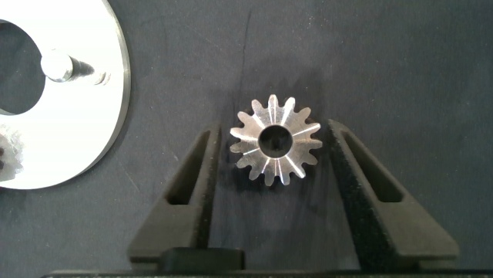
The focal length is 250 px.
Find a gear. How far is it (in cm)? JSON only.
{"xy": [276, 144], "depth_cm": 12.7}
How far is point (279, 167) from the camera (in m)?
0.118
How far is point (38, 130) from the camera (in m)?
0.143
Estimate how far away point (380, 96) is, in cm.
12.9
